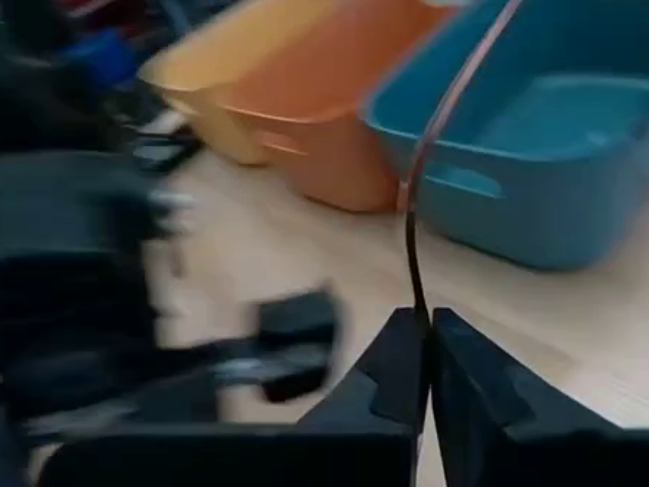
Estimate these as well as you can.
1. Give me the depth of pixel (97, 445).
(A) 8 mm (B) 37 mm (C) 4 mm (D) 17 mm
B
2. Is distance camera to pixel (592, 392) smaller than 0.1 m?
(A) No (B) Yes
A
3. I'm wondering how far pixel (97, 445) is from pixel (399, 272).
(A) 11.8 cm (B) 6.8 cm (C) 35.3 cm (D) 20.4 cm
C
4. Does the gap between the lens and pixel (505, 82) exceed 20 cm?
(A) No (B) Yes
B
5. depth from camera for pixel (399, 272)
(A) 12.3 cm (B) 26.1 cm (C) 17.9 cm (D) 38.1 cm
D
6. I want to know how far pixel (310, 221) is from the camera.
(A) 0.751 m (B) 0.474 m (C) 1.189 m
B
